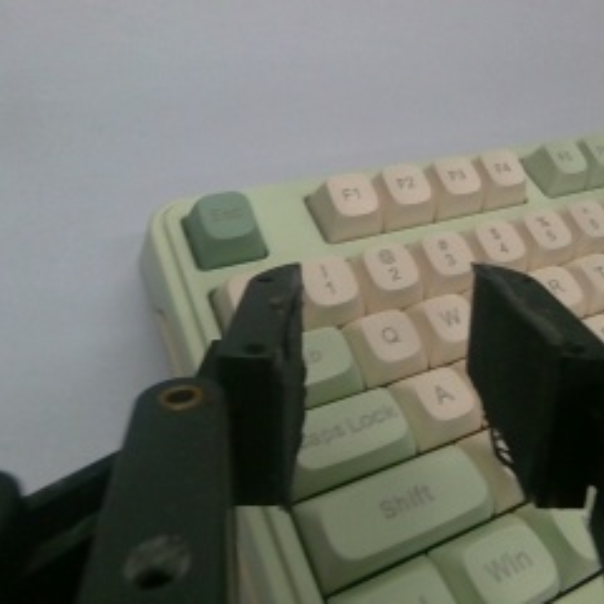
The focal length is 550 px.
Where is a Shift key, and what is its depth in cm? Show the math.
Pixel: (371, 522)
Edges: (308, 550), (478, 474)
Apparent size = sqrt((478 - 308)**2 + (550 - 474)**2) = 186 px
Real size ~ 3.9 cm
Distance from the camera = focal length * real size / apparent size = 550 * 3.9 / 186 = 11.5 cm
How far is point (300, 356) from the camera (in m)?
0.096
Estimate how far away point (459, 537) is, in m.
0.114
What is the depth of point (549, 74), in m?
0.319
